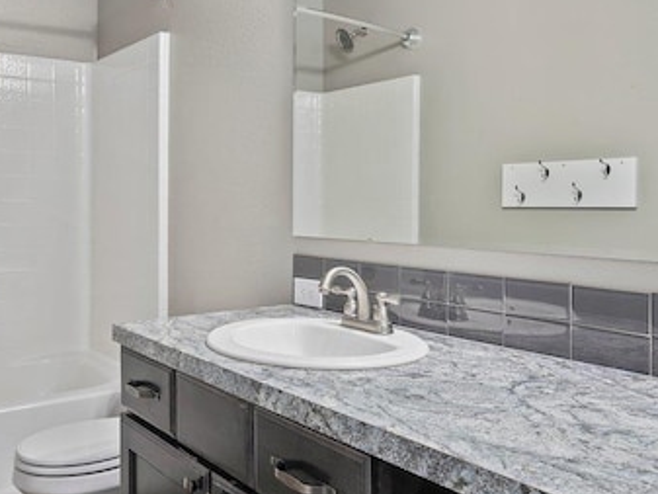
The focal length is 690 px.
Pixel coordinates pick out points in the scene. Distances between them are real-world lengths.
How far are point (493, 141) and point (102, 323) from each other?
7.47 ft

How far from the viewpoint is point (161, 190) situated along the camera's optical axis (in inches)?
105

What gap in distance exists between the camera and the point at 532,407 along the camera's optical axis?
1090 mm

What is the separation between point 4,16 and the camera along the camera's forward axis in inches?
120

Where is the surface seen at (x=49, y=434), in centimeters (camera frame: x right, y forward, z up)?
(-91, 221, -61)

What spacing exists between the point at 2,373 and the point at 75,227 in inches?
29.2

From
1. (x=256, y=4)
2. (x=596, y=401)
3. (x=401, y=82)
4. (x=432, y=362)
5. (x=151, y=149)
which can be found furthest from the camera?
(x=151, y=149)

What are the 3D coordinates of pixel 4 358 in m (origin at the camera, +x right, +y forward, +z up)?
(-1.48, 3.08, -0.51)

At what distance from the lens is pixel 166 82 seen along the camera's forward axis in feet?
8.71

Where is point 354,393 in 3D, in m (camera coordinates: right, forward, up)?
(0.04, 1.15, -0.24)

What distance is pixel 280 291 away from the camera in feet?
7.12

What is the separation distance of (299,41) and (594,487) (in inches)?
61.0

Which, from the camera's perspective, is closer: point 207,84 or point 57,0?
point 207,84

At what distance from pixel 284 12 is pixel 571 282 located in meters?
1.22

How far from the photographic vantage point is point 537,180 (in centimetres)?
145

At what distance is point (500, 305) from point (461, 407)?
0.48 m

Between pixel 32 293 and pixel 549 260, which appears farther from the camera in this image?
pixel 32 293

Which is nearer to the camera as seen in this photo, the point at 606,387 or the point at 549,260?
the point at 606,387

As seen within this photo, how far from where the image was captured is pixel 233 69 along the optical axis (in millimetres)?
2316

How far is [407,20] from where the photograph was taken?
1.72 metres

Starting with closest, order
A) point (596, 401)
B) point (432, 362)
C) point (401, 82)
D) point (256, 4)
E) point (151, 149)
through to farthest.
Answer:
point (596, 401) < point (432, 362) < point (401, 82) < point (256, 4) < point (151, 149)

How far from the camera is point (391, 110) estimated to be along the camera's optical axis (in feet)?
5.85

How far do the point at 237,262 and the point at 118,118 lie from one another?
1.14 meters
